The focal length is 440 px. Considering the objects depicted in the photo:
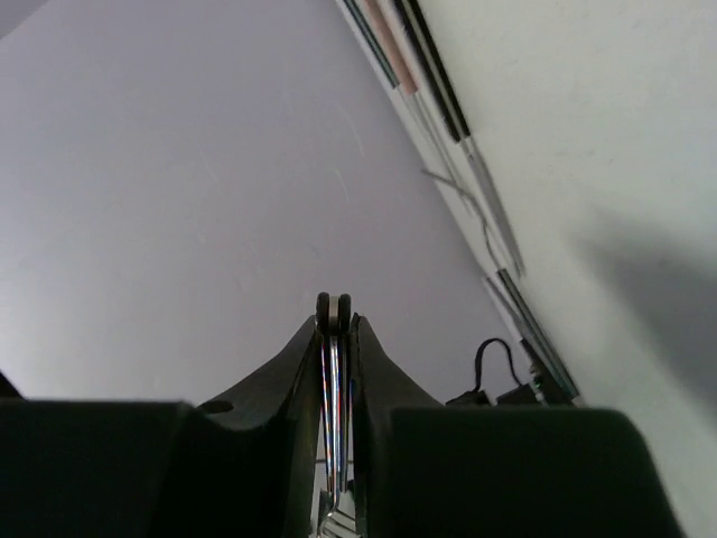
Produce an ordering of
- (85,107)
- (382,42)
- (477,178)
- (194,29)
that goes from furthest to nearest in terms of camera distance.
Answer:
(85,107)
(194,29)
(382,42)
(477,178)

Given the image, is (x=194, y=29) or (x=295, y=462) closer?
(x=295, y=462)

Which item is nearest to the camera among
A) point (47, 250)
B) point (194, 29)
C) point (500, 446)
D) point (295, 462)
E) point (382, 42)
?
point (500, 446)

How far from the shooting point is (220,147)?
731 mm

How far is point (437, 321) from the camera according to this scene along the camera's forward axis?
802 millimetres

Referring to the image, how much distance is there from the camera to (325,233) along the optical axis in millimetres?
765

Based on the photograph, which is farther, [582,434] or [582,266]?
[582,266]

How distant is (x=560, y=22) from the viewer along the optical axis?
0.079m

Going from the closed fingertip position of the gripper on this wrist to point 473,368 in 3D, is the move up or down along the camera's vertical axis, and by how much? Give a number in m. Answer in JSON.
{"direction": "down", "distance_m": 0.158}

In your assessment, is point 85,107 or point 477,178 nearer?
point 477,178

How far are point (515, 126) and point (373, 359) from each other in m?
0.088

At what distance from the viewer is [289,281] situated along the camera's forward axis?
79.6cm

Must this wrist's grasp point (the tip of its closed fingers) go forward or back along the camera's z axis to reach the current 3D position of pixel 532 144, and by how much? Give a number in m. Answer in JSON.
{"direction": "back", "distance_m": 0.019}

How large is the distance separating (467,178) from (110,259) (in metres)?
0.736

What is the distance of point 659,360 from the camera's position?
4.83 inches

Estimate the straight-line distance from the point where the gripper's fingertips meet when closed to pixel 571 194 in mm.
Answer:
81

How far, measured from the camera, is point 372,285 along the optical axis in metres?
0.788

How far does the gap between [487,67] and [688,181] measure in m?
0.082

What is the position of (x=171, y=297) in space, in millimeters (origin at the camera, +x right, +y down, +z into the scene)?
(-350, 41, 820)

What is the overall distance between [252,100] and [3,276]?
0.594 metres

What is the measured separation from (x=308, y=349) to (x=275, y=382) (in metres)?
0.023

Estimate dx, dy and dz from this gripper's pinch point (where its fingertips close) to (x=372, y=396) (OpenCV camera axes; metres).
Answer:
(0.009, 0.005, -0.070)

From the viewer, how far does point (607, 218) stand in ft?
0.345

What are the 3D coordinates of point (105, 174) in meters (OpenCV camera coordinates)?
(-0.441, -0.176, 0.757)

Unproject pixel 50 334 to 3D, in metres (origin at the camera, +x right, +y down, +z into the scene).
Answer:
(-0.611, 0.117, 0.861)

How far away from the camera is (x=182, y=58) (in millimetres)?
693

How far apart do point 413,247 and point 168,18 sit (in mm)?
534
